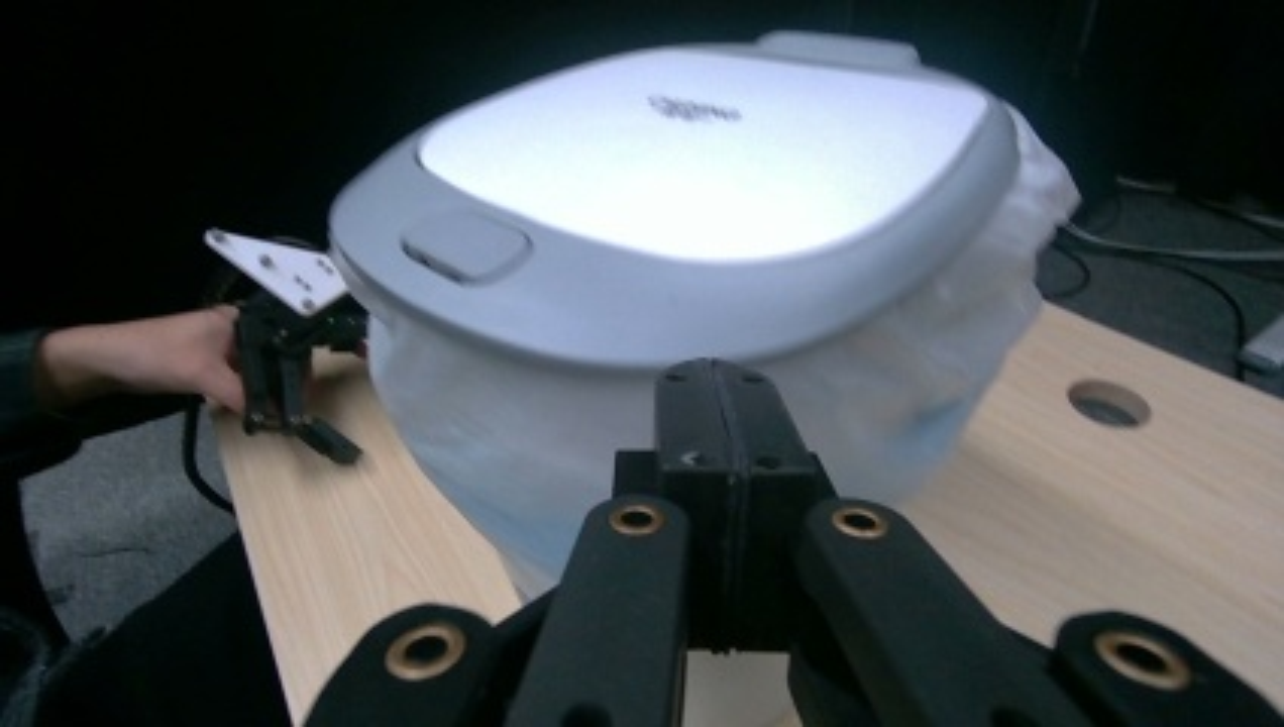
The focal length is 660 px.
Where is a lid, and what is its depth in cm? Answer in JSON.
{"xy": [773, 225], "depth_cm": 16.0}
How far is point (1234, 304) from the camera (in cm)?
163.3
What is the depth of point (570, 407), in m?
0.15
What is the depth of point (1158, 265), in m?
1.79
